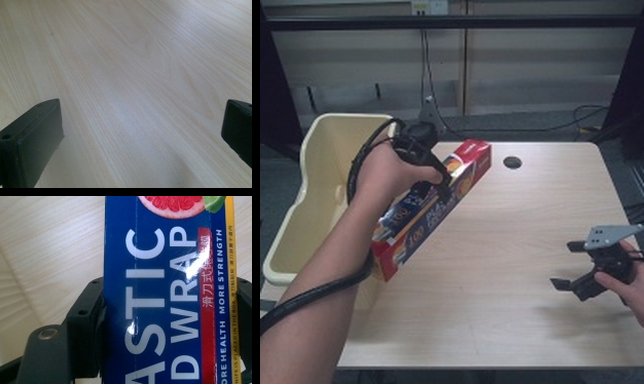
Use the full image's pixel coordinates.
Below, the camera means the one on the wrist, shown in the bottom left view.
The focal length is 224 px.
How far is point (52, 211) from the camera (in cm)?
27.7
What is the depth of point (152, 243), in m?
0.089
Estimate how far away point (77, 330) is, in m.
0.071
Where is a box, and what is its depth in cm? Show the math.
Position in the image: (167, 283)
Edge pixels: (103, 278), (236, 278)
Size in pixels = 236 − 103 = 133 px
Actual size ≈ 5.2 cm
Depth = focal length × actual size / size in pixels = 224 × 5.2 / 133 = 8.8 cm
